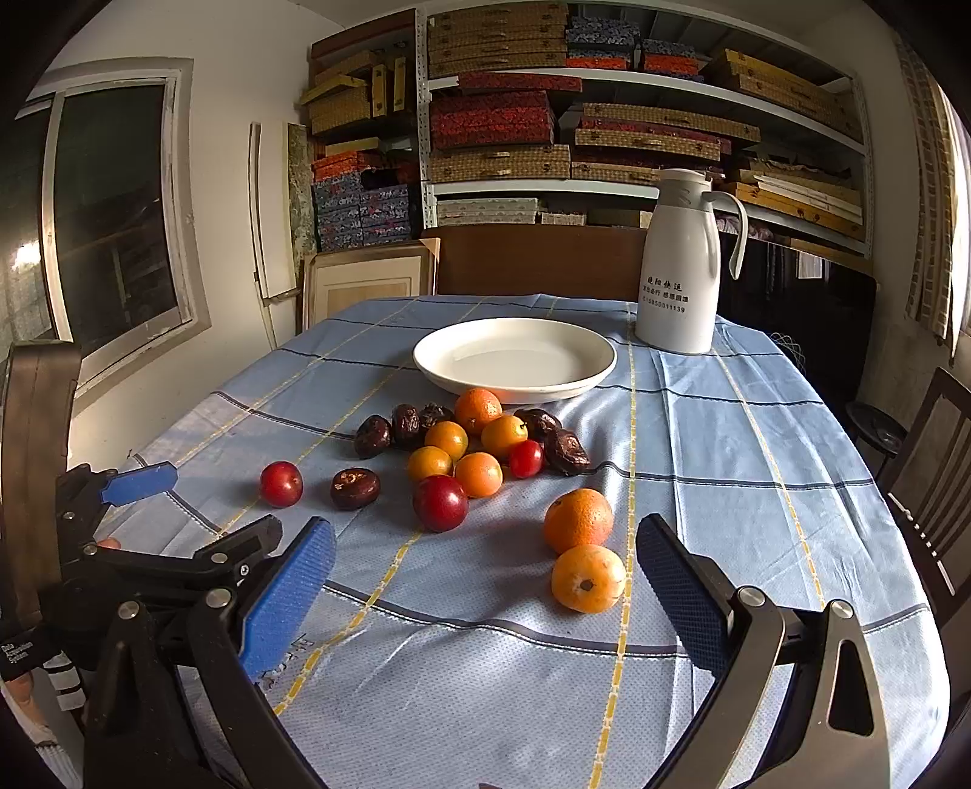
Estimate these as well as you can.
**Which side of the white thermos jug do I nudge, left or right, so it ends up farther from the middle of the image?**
left

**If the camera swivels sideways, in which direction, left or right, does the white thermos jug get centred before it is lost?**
right

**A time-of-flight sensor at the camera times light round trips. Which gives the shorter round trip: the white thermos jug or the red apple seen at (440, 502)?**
the red apple

